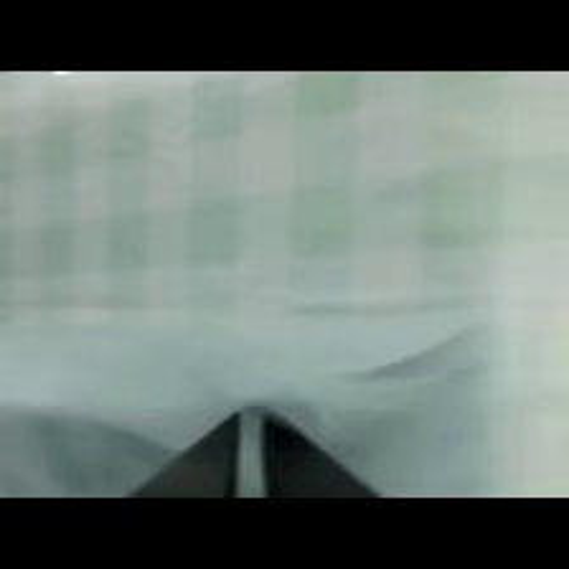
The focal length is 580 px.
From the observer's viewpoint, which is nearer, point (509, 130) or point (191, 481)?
point (191, 481)

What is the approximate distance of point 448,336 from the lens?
0.969ft

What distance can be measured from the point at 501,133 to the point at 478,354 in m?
0.108

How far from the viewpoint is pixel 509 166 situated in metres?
0.281

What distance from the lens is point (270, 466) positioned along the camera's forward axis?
0.167 m

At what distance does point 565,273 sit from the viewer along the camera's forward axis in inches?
10.67

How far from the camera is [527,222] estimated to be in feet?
0.910

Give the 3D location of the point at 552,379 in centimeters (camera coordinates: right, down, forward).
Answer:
(14.3, 3.0, 27.3)

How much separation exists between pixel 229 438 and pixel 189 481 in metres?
0.033

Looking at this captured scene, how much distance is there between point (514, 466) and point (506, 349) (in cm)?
5.6

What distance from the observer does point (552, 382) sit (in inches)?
10.74

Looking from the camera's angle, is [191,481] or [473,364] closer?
[191,481]

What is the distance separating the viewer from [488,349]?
0.939 ft

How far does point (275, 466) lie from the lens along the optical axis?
0.158m

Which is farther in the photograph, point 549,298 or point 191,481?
point 549,298

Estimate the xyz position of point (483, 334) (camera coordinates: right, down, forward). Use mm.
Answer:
(117, 9, 287)

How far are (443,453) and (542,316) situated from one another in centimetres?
8.3

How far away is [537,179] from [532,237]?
27mm

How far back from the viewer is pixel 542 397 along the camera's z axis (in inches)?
10.82

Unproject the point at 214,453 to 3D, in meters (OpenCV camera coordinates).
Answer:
(-0.009, 0.037, 0.157)

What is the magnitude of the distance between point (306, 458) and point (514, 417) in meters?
0.172
